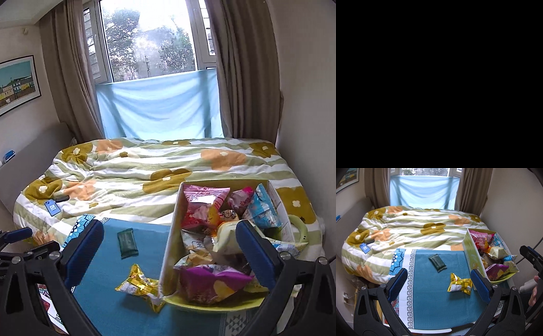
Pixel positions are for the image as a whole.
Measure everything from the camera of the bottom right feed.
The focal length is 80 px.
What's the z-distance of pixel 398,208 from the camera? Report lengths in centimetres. 101.4 cm
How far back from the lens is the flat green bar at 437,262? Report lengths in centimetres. 38.9 cm
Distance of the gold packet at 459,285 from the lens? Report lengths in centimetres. 29.0 cm
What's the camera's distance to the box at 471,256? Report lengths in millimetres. 357 mm
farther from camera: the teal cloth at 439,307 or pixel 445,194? pixel 445,194
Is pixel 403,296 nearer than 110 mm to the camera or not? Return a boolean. false
